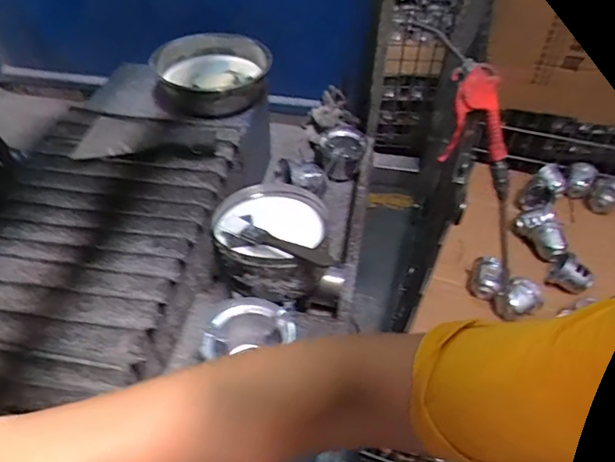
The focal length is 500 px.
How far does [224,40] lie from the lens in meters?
0.828

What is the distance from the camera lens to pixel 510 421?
0.256 m

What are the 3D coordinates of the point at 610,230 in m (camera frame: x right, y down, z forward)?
(0.808, -0.001, 1.330)

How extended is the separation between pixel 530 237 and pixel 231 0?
3.020 ft

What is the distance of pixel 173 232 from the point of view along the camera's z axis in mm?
610

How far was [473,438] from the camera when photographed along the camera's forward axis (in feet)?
0.868

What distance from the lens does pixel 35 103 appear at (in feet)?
3.736

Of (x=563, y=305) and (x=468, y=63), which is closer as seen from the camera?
(x=468, y=63)

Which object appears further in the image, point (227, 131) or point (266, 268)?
point (227, 131)

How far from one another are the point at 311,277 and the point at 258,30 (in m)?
0.770

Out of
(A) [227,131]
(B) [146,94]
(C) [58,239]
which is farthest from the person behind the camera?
(B) [146,94]

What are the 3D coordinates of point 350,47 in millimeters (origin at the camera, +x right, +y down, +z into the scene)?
(98, -416, 1136)

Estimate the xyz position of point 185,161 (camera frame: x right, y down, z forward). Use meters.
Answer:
(-0.168, -0.096, 0.687)

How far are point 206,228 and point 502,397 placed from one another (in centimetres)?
46.6

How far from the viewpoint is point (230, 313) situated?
53.9 centimetres

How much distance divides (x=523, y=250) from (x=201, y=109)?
2.943 ft

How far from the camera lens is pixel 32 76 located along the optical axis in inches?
44.21

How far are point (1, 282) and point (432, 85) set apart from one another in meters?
1.378

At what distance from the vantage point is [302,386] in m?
0.292

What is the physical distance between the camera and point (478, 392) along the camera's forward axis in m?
0.262

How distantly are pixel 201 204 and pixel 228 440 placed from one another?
1.353ft

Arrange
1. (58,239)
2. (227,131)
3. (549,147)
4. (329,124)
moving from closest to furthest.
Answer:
(58,239) → (227,131) → (329,124) → (549,147)

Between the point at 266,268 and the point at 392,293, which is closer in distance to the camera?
the point at 266,268
